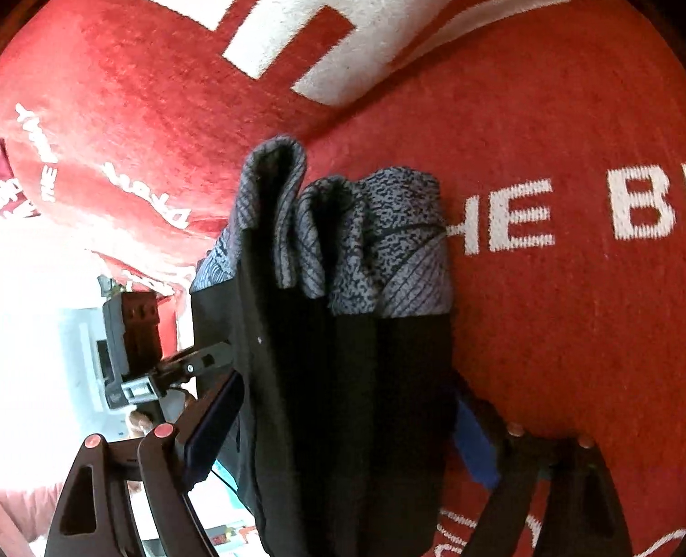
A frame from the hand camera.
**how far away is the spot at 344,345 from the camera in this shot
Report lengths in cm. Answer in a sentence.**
The spot at 344,345 has a depth from the camera of 8.0 cm.

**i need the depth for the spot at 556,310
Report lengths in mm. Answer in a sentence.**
The spot at 556,310 sits 73 mm from the camera.

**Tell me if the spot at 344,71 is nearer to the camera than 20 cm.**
yep

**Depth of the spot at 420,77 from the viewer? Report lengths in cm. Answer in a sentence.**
Measured from the camera, the spot at 420,77 is 12.3 cm away.

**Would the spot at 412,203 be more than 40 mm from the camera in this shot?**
yep

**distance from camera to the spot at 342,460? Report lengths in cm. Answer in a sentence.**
Looking through the camera, the spot at 342,460 is about 7.5 cm away.

